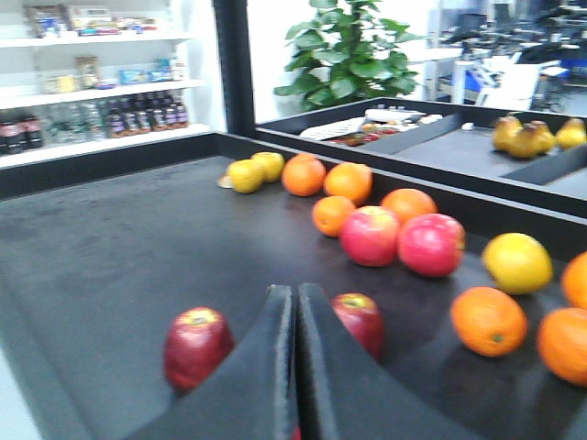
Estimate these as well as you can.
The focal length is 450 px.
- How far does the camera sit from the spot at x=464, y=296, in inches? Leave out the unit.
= 20.3
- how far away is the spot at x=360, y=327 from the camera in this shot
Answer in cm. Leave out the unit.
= 45.4
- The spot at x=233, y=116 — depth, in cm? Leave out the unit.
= 133.8
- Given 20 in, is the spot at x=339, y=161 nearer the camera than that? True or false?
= False.
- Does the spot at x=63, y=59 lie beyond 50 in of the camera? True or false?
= True.
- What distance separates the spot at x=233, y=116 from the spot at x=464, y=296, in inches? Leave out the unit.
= 38.2
